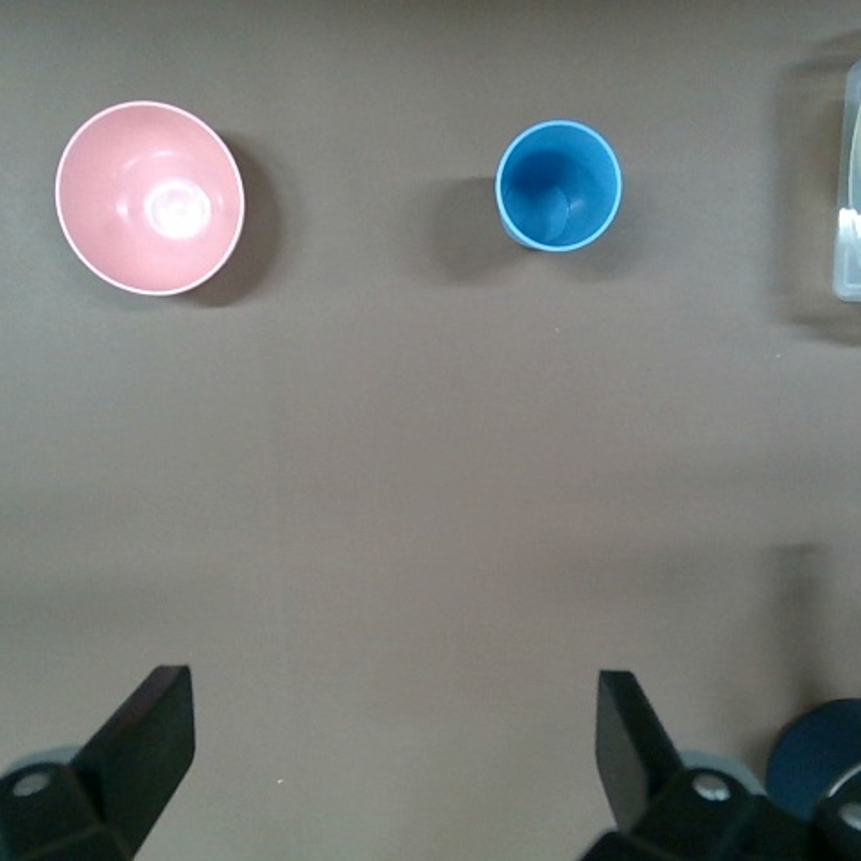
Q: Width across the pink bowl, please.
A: 0.135 metres.
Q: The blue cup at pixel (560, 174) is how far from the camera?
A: 0.535 metres.
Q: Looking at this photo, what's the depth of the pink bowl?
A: 0.543 metres.
